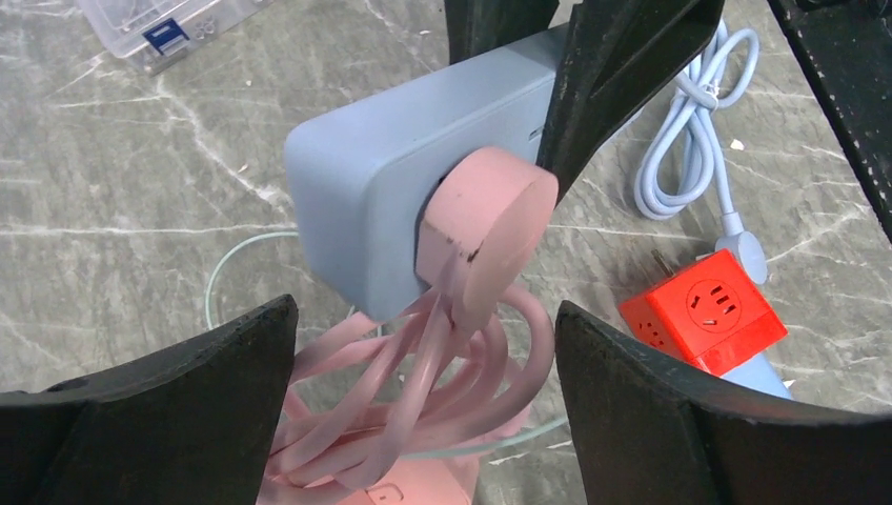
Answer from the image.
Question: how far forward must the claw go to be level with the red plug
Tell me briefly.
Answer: About 57 mm along the axis.

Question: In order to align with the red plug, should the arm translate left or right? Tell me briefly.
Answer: I'm going with right.

